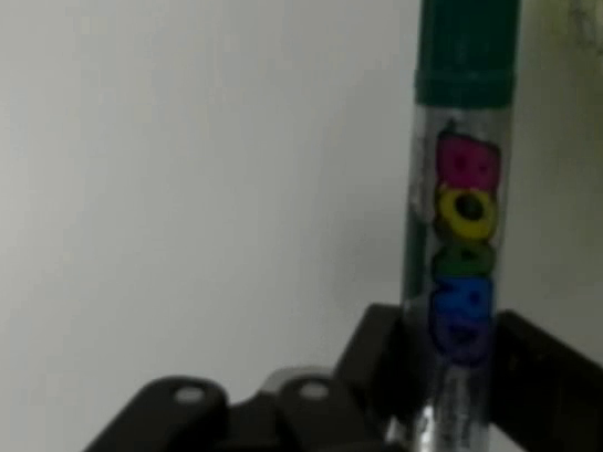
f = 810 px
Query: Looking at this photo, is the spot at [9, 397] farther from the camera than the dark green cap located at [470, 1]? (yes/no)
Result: Yes.
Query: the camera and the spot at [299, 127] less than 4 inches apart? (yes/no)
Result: No.
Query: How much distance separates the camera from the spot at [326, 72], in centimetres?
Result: 20.7 centimetres.
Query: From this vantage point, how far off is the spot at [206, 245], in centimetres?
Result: 22.6 centimetres.
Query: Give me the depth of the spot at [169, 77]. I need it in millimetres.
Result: 209 millimetres.
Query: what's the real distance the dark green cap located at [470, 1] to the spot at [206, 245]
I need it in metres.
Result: 0.113 metres.
